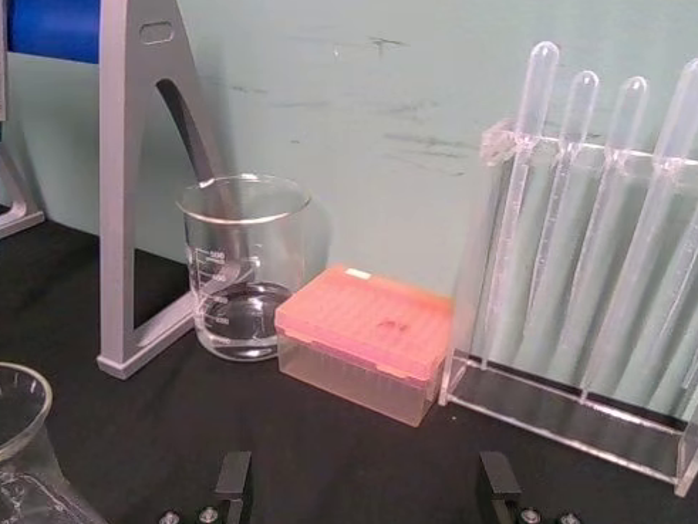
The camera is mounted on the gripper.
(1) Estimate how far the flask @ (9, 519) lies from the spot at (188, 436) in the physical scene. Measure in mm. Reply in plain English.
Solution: The distance of the spot at (188, 436) from the flask @ (9, 519) is about 191 mm.
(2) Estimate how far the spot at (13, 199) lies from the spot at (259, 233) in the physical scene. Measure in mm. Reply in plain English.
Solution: The distance of the spot at (259, 233) from the spot at (13, 199) is about 397 mm.
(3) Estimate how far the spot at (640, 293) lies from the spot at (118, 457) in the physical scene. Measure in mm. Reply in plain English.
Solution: The distance of the spot at (118, 457) from the spot at (640, 293) is about 341 mm.
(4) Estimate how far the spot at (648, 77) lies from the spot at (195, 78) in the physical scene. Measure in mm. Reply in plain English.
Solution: The distance of the spot at (195, 78) from the spot at (648, 77) is about 282 mm.
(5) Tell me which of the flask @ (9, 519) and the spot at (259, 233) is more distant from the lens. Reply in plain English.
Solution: Of the flask @ (9, 519) and the spot at (259, 233), the one farther from the camera is the spot at (259, 233).
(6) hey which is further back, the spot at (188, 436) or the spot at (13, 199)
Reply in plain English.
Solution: From the camera's viewpoint, the farther of the spot at (188, 436) and the spot at (13, 199) is the spot at (13, 199).
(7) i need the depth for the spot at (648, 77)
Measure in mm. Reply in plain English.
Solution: Along the camera's viewing axis, the spot at (648, 77) is 311 mm out.
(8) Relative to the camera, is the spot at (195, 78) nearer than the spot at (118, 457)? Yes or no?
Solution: No.
